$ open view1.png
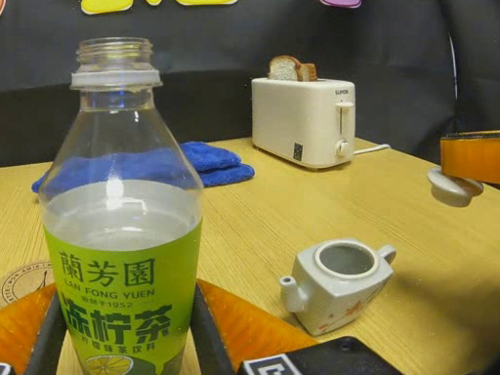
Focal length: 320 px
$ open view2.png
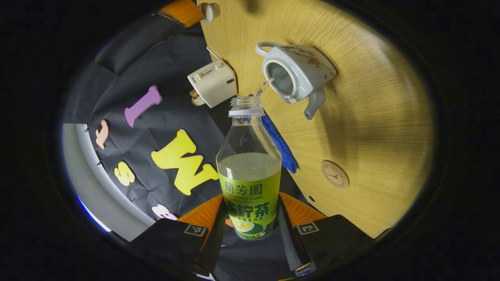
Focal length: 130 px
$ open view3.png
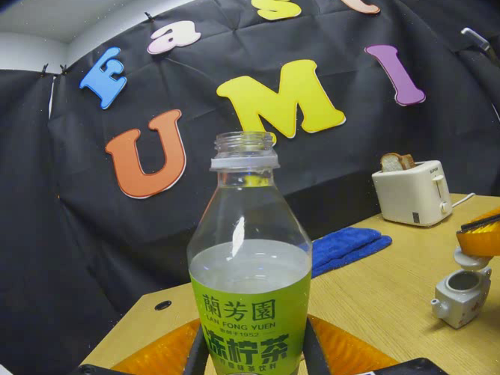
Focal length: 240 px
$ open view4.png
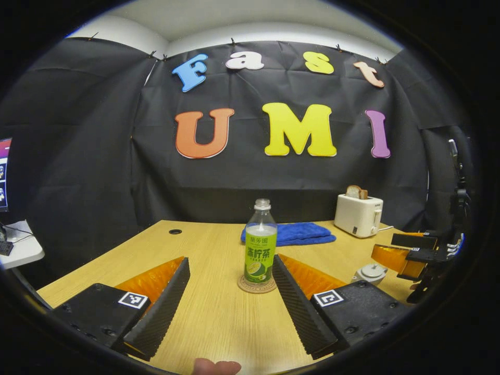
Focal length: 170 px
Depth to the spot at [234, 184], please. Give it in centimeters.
about 69.7 centimeters
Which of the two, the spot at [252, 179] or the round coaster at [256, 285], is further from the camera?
the spot at [252, 179]
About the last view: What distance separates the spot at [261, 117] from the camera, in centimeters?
about 70.5 centimeters
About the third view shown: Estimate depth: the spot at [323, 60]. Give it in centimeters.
about 67.5 centimeters
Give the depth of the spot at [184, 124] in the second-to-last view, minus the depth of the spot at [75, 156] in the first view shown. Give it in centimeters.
63.6 centimeters
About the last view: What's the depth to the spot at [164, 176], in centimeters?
about 70.5 centimeters
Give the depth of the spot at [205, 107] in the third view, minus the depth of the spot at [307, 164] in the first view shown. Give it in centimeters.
21.1 centimeters
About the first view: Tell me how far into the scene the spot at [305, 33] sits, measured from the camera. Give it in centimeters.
about 66.1 centimeters
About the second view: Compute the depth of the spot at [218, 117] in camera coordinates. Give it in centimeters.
about 57.2 centimeters
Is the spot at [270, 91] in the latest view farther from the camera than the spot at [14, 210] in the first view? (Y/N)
Y
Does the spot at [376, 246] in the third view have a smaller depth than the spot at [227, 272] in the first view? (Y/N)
N
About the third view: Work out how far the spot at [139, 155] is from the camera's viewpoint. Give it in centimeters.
about 72.0 centimeters
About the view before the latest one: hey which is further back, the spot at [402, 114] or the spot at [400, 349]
the spot at [402, 114]
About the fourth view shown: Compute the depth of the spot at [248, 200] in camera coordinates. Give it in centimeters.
about 69.5 centimeters
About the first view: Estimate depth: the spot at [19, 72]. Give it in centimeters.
about 43.4 centimeters
